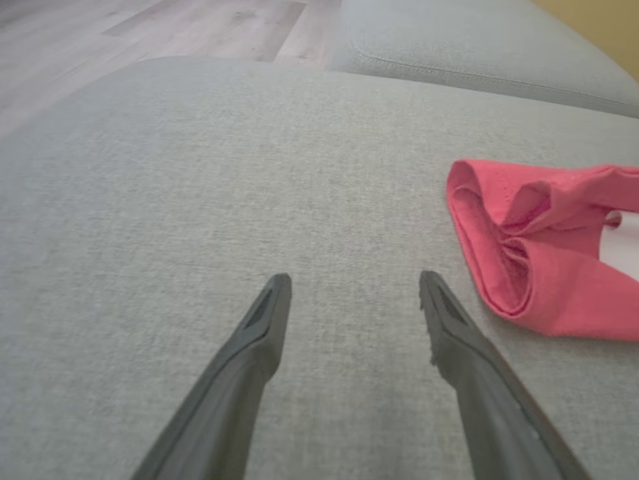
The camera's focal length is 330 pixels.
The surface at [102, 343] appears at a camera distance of 0.130 meters.
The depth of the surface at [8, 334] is 0.134 meters.
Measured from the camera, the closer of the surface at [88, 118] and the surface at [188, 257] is the surface at [188, 257].
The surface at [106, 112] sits 0.257 meters from the camera.
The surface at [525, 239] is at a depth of 0.139 meters.
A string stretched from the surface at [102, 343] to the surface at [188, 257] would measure 0.048 meters.
